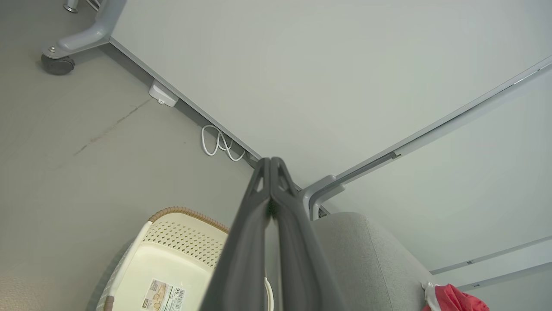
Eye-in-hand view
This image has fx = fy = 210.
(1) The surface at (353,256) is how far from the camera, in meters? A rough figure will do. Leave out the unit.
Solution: 0.56
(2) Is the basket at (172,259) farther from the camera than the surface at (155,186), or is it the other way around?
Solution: surface at (155,186)
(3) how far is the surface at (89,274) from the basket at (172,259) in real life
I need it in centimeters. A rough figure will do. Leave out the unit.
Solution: 16
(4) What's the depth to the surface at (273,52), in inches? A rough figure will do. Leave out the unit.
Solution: 25
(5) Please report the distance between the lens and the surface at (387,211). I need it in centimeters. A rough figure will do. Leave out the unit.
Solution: 106
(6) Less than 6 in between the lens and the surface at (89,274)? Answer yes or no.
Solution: No.
